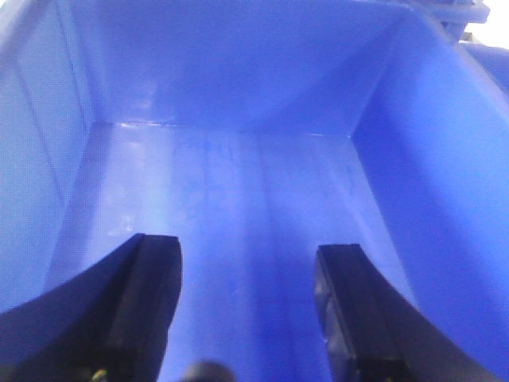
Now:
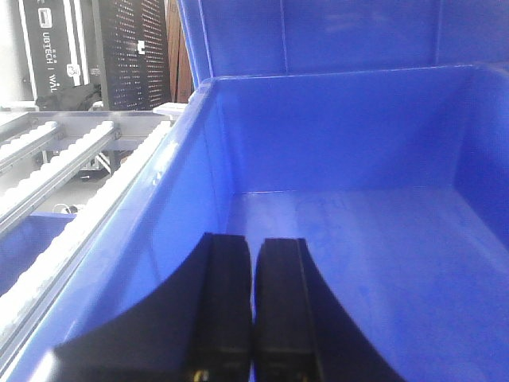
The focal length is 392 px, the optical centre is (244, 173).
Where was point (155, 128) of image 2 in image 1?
out of view
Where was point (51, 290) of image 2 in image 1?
out of view
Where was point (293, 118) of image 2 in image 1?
[176, 37]
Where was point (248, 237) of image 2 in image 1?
[105, 197]
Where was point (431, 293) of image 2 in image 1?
[303, 288]
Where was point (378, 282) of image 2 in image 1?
[251, 272]
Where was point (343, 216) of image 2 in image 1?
[227, 170]
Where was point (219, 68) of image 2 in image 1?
out of view
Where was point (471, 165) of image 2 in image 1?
[375, 125]
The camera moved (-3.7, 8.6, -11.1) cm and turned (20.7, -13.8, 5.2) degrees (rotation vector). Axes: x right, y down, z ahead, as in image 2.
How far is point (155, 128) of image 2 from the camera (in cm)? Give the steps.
Match in image 1: out of view, so can't triangulate
Depth by eye ≈ 95.5 cm
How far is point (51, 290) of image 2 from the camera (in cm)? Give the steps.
Match in image 1: out of view, so can't triangulate
Depth by eye ≈ 44.4 cm
